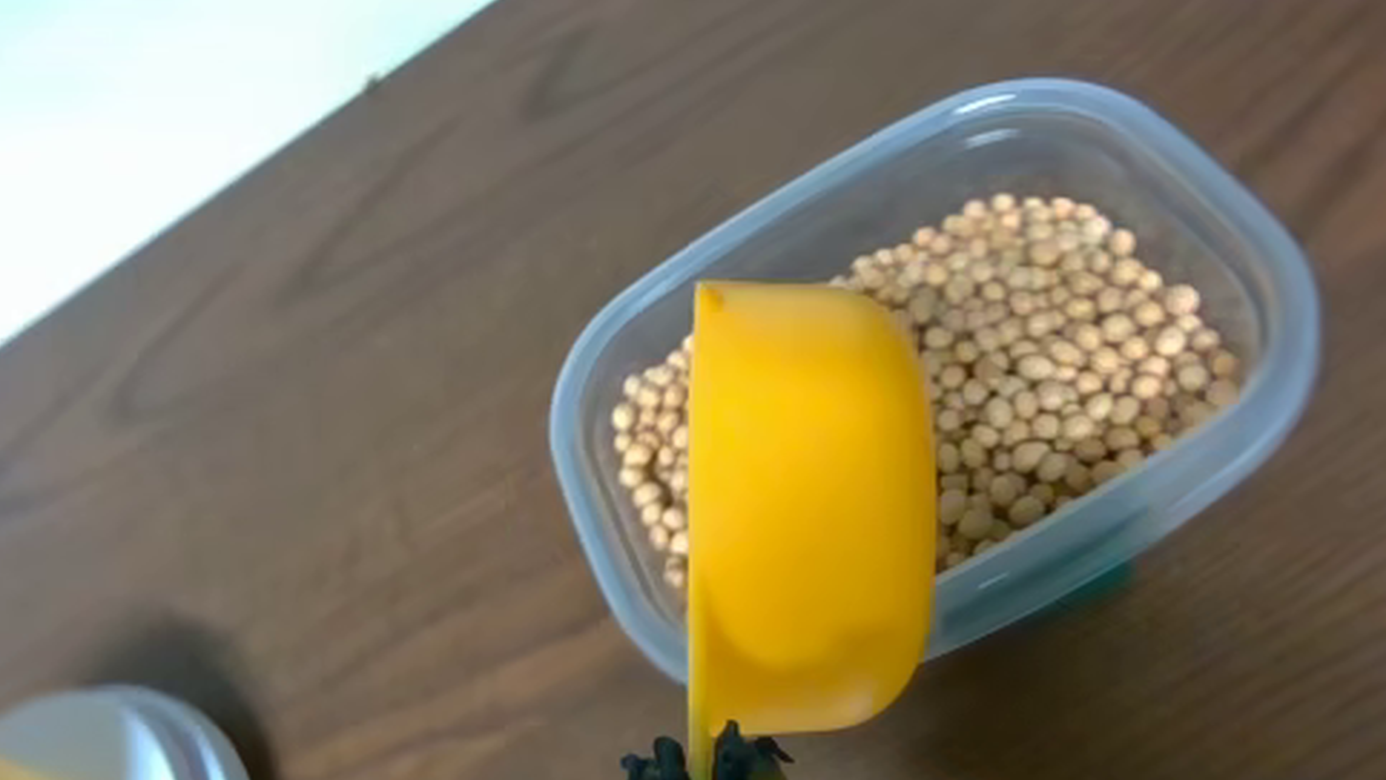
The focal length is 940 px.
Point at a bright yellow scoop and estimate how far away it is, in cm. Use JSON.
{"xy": [813, 474], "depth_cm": 10.8}
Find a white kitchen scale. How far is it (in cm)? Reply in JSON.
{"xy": [119, 741], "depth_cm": 29.1}
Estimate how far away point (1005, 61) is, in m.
0.33
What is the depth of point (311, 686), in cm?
32.3
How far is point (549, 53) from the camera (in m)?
0.43
